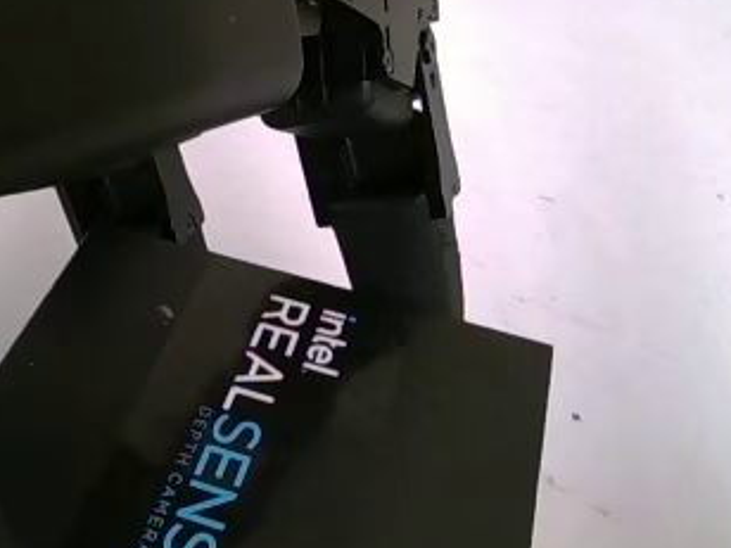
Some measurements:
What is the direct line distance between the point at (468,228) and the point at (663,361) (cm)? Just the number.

6.9

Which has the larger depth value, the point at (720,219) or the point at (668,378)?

point at (720,219)

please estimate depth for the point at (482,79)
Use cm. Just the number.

33.5

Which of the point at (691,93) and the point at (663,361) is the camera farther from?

point at (691,93)

